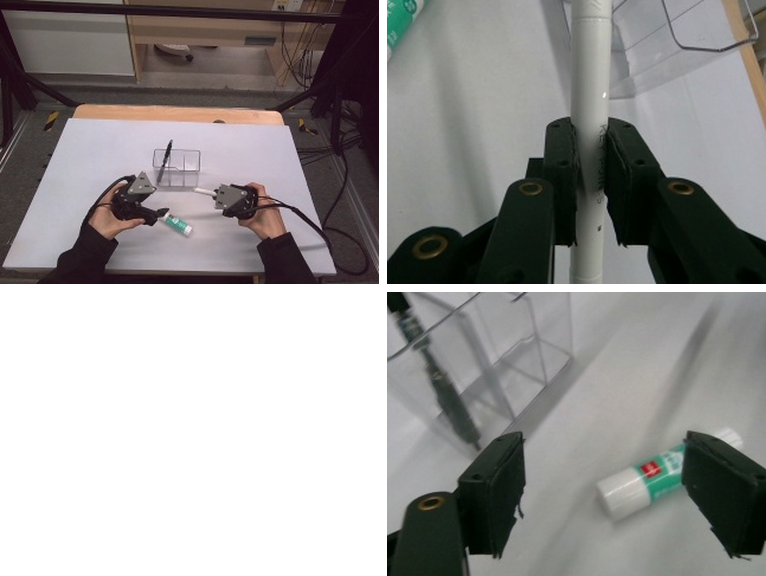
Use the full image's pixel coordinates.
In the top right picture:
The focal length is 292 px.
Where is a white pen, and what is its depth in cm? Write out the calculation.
Pixel: (588, 63)
Opposite edges: (572, 122), (606, 123)
Apparent size = √((606 - 572)² + (123 - 122)²) = 34 px
Real size ≈ 1.1 cm
Distance from the camera = focal length × real size / apparent size = 292 × 1.1 / 34 = 9.4 cm
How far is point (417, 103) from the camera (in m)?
0.159
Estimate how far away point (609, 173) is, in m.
0.089
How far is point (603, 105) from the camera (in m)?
0.091
